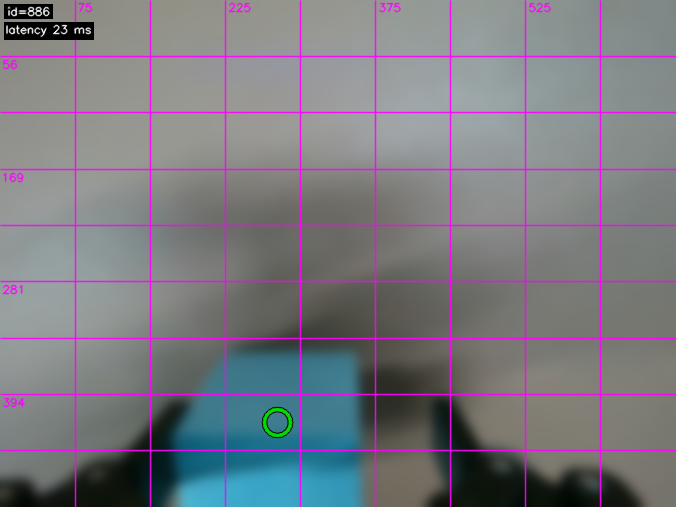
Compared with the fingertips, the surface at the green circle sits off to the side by 0.4 in to the left.
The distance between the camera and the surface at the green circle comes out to 5.1 in.
